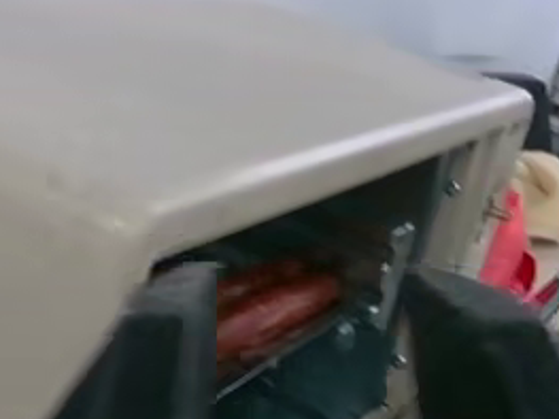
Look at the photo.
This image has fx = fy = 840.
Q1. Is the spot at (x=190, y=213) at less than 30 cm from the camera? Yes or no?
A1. yes

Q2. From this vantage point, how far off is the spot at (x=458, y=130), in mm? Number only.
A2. 283

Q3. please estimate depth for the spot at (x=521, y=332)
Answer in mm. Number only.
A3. 73

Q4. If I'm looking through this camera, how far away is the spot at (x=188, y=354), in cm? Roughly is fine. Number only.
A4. 7

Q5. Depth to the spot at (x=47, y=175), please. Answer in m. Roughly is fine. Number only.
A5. 0.16

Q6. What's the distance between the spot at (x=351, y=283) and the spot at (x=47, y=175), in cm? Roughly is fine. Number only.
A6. 24

